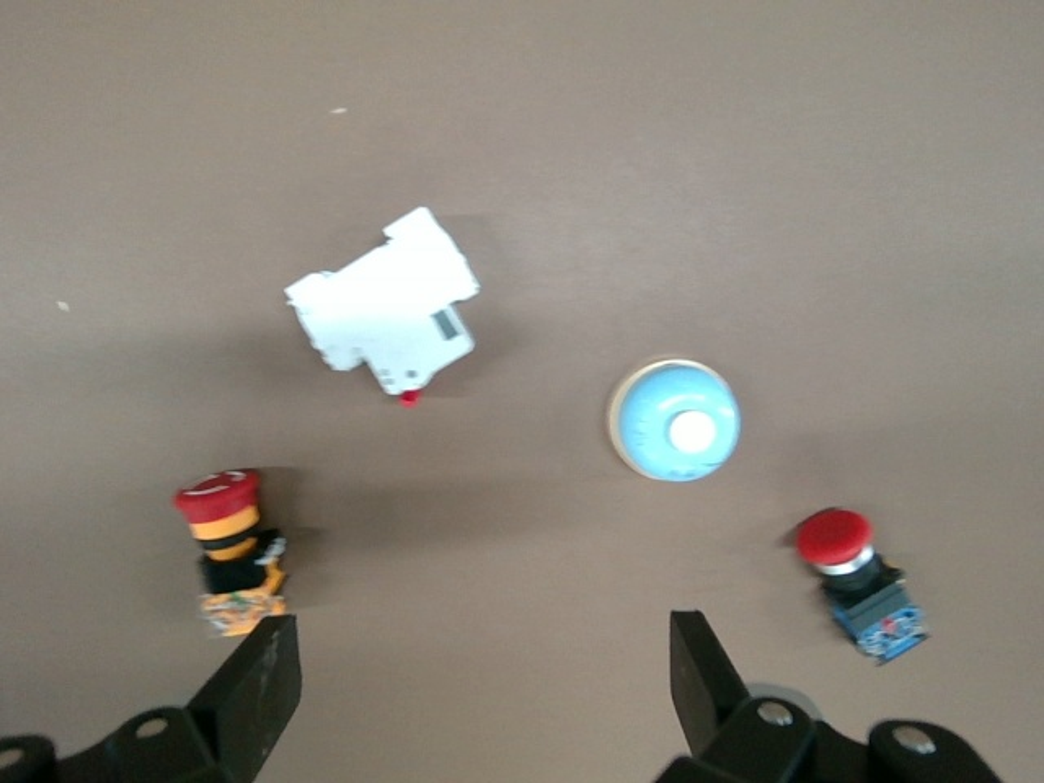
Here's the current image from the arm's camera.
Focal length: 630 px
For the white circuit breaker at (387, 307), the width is 79 millimetres.
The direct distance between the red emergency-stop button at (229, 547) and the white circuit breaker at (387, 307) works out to 141 millimetres.
